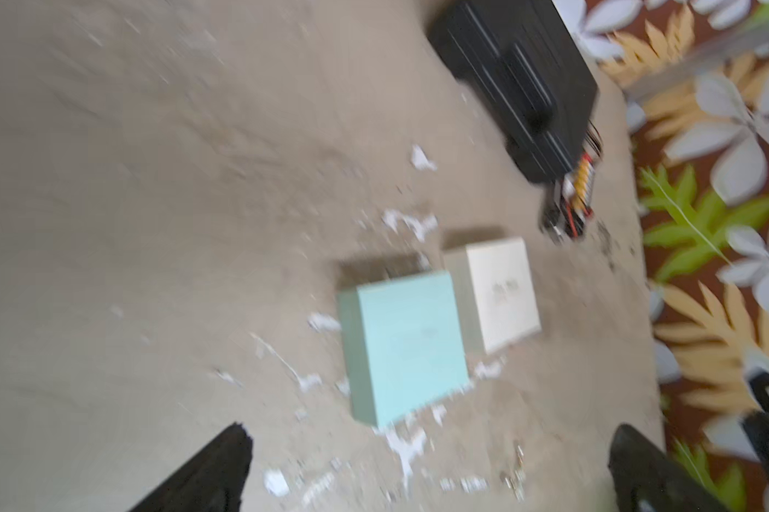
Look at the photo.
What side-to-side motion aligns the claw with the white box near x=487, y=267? That's 51mm to the right.
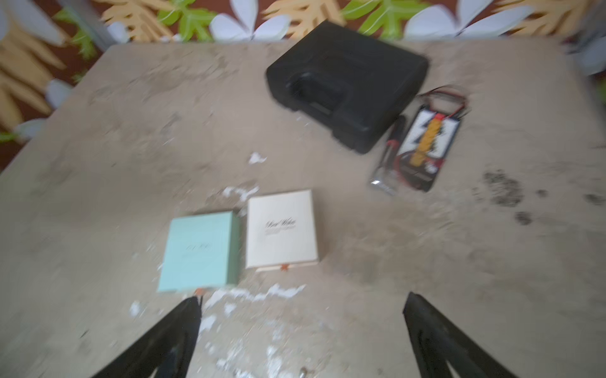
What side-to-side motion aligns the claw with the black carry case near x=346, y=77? That's 70mm to the right.
